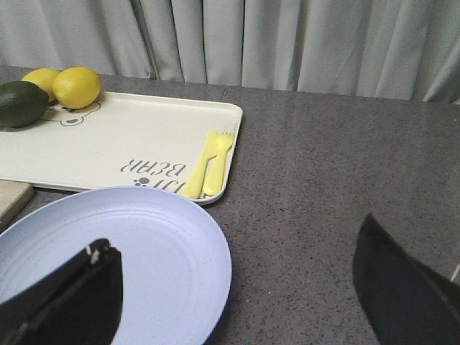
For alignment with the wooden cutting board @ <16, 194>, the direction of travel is left.
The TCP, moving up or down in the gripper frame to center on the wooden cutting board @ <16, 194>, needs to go 0.105 metres down.
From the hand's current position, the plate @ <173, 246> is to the left.
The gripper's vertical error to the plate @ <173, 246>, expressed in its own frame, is 0.135 metres down.
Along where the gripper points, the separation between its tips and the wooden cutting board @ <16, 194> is 0.271 metres.
